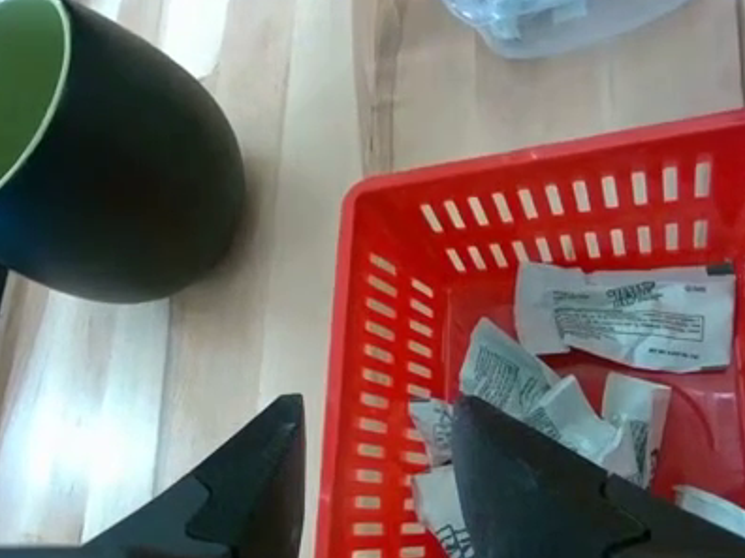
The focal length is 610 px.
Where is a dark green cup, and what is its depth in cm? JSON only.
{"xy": [76, 170], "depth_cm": 18.9}
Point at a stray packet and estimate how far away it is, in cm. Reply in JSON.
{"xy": [634, 397], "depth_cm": 16.8}
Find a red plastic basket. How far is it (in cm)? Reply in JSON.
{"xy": [706, 188], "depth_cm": 15.2}
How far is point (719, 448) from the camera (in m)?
0.163
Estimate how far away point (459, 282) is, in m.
0.206
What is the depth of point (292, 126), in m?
0.274
